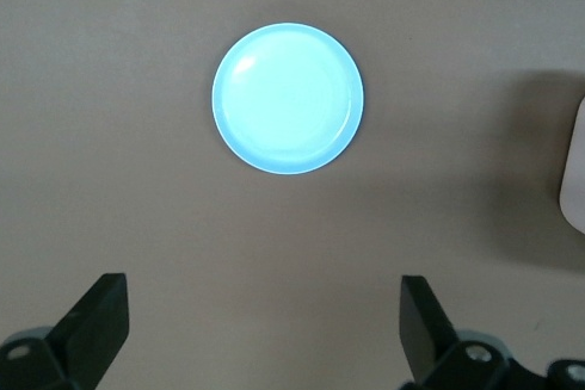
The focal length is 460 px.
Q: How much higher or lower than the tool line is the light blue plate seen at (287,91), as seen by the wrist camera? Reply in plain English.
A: Approximately 7.0 centimeters up.
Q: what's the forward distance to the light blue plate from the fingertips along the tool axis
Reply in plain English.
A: Something like 42.5 centimeters.
